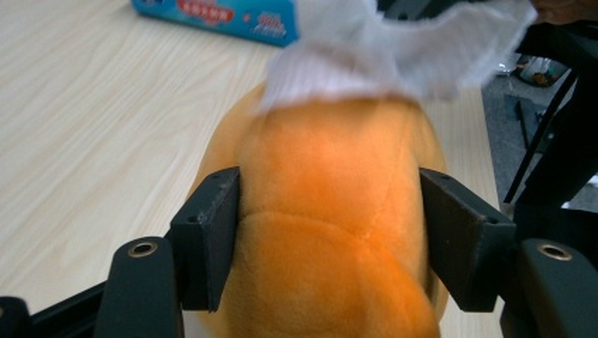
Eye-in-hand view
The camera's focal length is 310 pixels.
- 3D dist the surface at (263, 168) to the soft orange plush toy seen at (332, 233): 2.7 centimeters
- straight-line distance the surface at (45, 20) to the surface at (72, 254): 28.3 centimeters
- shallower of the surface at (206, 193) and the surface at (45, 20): the surface at (206, 193)
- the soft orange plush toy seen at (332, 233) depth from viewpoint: 7.6 centimeters
